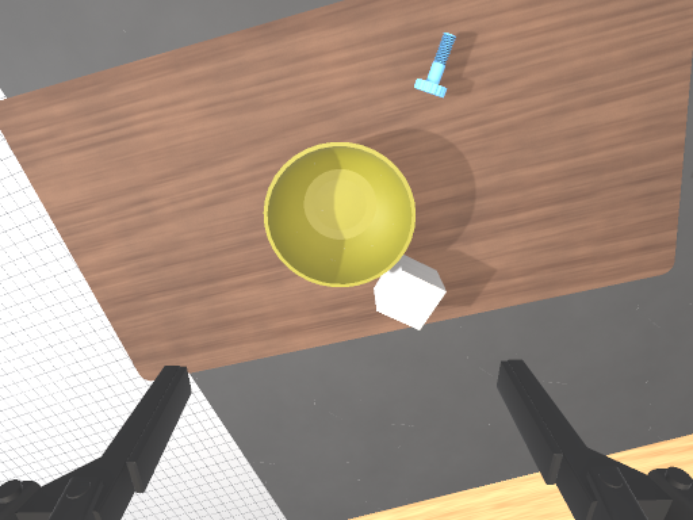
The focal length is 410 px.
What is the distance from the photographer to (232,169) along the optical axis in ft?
1.134

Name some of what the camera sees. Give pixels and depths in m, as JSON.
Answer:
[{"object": "bowl", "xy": [339, 214], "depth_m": 0.358}, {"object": "cube", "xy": [409, 291], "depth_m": 0.344}, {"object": "bolt", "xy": [437, 68], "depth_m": 0.299}]

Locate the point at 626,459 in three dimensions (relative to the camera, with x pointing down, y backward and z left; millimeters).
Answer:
(283, -581, -396)

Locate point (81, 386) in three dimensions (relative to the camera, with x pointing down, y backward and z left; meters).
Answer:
(0.436, -1.414, 0.912)

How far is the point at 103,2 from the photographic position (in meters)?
0.297

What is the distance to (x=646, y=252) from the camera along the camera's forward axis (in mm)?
378

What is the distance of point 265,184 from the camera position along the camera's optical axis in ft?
1.152

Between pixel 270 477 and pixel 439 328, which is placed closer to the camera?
pixel 439 328

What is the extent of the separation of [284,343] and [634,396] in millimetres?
383

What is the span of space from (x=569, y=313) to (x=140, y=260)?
41.5 centimetres

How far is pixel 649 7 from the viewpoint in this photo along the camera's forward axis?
0.979ft

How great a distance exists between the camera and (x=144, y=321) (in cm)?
40.7

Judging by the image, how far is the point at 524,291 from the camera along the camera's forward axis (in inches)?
15.51

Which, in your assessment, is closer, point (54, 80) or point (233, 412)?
point (54, 80)

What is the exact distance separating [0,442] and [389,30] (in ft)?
6.489

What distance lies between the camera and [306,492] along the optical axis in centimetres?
50.9

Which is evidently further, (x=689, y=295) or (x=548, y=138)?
(x=689, y=295)

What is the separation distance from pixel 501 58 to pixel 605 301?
251mm
